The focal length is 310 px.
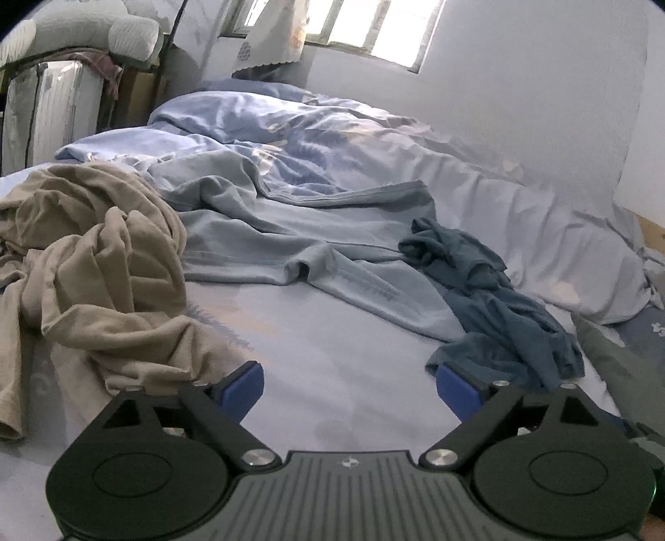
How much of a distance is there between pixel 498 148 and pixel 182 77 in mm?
1490

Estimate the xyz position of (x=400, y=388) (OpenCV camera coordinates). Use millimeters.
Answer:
(41, 79, 240)

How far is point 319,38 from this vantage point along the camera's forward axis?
40.51 inches

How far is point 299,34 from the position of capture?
3.025ft

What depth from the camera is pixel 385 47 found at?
1067 millimetres

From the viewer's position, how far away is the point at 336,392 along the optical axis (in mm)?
216

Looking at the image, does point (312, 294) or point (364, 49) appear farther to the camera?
point (364, 49)

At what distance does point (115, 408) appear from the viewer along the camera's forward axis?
70 mm

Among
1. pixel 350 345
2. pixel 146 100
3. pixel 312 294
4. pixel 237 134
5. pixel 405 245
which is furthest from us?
pixel 146 100

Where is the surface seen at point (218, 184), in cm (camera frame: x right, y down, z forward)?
(-16.7, -13.7, 35.9)

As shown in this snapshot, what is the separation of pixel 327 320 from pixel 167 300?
5.75 inches

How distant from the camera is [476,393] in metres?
0.106

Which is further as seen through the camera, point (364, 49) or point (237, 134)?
point (364, 49)

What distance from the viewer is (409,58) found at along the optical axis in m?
1.072

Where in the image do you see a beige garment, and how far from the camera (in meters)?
(104, 291), 0.157 meters

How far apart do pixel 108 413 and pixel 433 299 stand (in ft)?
1.136

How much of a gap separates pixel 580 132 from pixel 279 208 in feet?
4.674

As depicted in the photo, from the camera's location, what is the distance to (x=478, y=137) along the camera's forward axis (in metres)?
1.108
